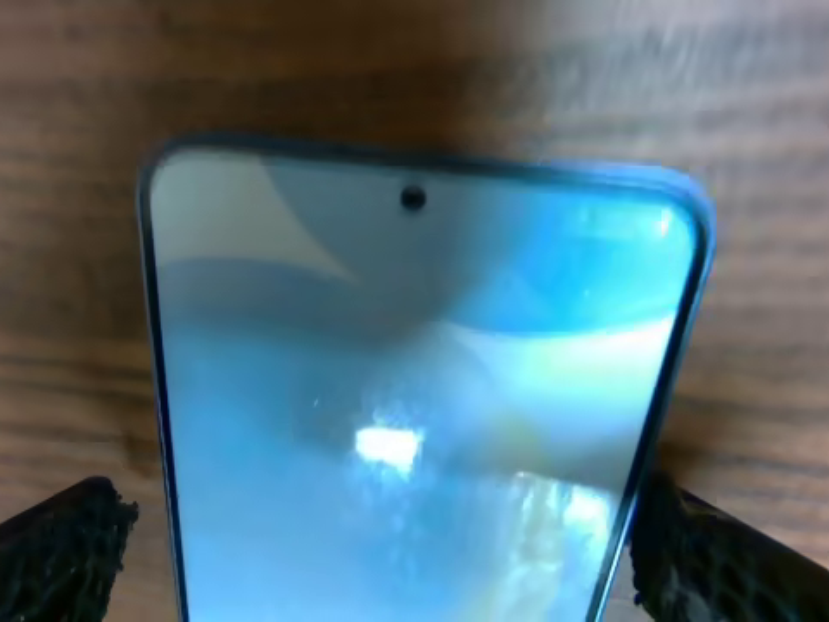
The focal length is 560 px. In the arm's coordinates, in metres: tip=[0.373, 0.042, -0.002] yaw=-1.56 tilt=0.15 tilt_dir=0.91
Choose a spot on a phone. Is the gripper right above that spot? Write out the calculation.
Phone: at (422, 310)
Going straight down, the gripper lands at: (381, 510)
Error right in the image ≈ 0.006 m
Error up in the image ≈ 0.038 m
Image right, in the arm's axes = (cos(yaw), sin(yaw)) = (cos(-1.56), sin(-1.56)) = (0.011, -1.000)
Image up, in the arm's axes = (-sin(yaw), cos(yaw)) = (1.000, 0.011)
Move = error right × image right + error up × image up = 0.006 × (0.011, -1.000) + 0.038 × (1.000, 0.011) = (0.038, -0.006) m
Target = tip + move = (0.373, 0.042) + (0.038, -0.006) = (0.411, 0.036) m
Length of the move = √(0.038² + (-0.006)²) = 0.038 m
Lined up (within 0.02 m)? 0.038 ≥ 0.02, so no
